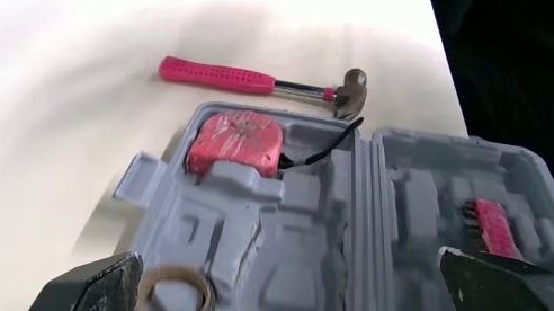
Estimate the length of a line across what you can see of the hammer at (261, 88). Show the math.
Physical size ≈ 14.1 cm
Endpoints: (198, 84), (365, 95)
Apparent size = sqrt((365 - 198)^2 + (95 - 84)^2) = 167 px
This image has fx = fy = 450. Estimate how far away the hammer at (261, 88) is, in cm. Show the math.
Depth = focal length * physical size / apparent size = 450 * 14.1 / 167 = 38.0 cm
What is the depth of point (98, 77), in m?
0.393
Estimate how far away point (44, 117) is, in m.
0.347
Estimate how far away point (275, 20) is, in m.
0.486
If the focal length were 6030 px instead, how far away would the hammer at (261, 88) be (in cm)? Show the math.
Depth = focal length * physical size / apparent size = 6030 * 14.1 / 167 = 509.1 cm
